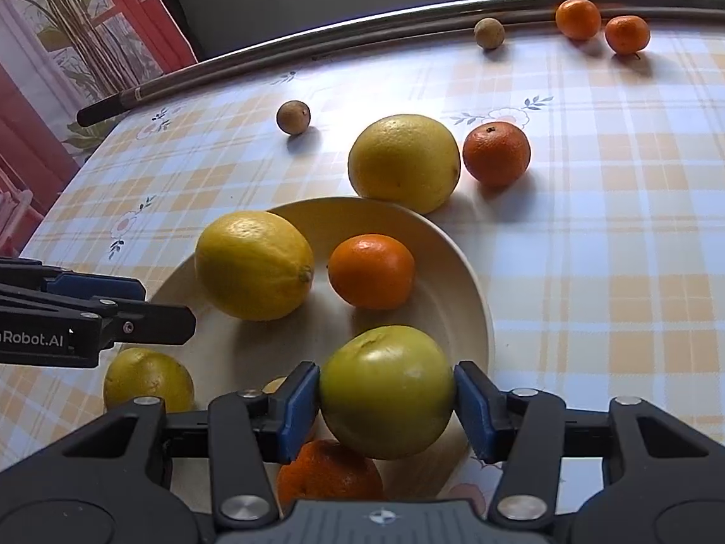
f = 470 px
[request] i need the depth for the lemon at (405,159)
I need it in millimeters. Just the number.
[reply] 227
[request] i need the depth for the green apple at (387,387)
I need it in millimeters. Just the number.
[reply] 120
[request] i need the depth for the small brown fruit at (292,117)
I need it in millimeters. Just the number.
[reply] 346
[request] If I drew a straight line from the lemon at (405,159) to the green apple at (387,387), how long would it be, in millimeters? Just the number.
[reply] 135
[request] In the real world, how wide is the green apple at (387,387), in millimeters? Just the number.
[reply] 37
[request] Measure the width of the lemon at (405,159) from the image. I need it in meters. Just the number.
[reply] 0.057
